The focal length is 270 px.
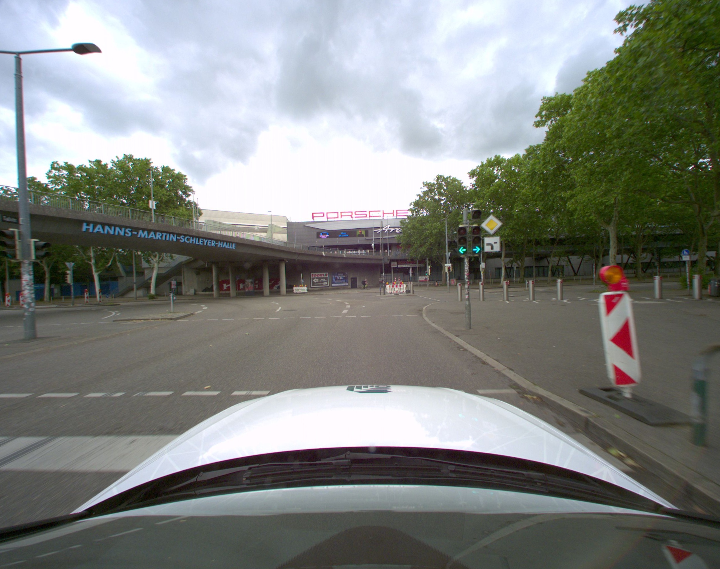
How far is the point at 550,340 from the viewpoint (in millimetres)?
6168

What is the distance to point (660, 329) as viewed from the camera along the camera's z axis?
268 inches

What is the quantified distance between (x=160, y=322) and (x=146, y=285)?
50.0 meters

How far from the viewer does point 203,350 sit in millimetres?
6342

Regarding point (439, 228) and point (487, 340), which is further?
point (439, 228)

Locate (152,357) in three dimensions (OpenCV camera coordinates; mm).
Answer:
(-4568, 1577, 5792)

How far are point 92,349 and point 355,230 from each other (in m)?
59.0

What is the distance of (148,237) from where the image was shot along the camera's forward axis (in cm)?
2108

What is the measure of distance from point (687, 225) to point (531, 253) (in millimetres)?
20507

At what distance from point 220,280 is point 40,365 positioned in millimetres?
47576

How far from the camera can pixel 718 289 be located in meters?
15.4

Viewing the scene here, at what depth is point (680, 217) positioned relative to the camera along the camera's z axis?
1519 inches

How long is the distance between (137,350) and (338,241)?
192ft

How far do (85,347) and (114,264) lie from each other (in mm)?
52462

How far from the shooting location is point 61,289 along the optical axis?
176 ft

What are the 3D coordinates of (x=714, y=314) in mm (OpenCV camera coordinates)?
(11159, 1000, 8595)

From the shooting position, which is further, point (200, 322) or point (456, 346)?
point (200, 322)

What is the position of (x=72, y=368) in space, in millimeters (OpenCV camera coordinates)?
(-5529, 1591, 5093)

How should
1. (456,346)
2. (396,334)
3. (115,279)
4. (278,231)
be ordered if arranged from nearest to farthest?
(456,346) → (396,334) → (115,279) → (278,231)

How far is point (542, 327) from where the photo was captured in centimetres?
785

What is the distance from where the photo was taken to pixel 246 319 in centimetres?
1214

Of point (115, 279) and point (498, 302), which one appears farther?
point (115, 279)

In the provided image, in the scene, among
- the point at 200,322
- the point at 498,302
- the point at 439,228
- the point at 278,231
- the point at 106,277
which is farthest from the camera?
the point at 278,231
